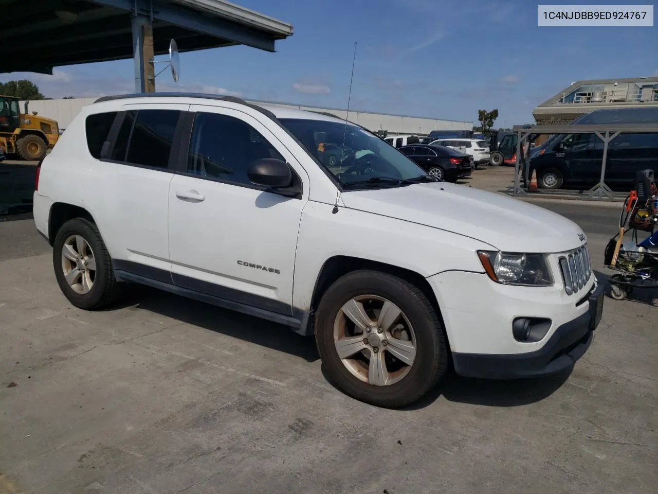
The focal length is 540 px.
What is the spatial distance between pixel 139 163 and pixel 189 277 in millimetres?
1090

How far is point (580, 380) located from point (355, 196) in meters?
2.11

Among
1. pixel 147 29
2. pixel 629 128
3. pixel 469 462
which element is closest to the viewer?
pixel 469 462

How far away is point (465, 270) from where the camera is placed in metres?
2.97

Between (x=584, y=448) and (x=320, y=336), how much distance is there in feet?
5.42

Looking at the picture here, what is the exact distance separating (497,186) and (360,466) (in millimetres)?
18576

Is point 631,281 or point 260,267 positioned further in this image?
point 631,281

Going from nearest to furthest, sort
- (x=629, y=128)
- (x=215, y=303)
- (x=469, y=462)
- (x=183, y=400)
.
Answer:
(x=469, y=462) → (x=183, y=400) → (x=215, y=303) → (x=629, y=128)

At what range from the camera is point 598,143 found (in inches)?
628

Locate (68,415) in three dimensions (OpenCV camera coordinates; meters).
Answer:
(-1.56, 1.01, 3.21)

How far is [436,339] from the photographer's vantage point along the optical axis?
309cm

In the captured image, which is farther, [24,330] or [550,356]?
[24,330]

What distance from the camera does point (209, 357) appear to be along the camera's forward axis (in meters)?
4.04

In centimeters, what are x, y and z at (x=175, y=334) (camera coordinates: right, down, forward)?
(-128, 73, 448)

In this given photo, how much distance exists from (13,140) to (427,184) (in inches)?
985

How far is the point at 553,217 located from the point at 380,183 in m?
1.23

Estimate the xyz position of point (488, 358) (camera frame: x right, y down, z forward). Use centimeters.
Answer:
(90, 63, 301)

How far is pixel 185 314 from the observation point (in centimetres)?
498

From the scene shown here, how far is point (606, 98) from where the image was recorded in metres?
37.5

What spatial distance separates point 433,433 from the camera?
311 centimetres

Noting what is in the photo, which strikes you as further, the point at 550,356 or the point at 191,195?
the point at 191,195

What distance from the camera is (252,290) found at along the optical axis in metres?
3.76

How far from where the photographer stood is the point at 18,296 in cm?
536
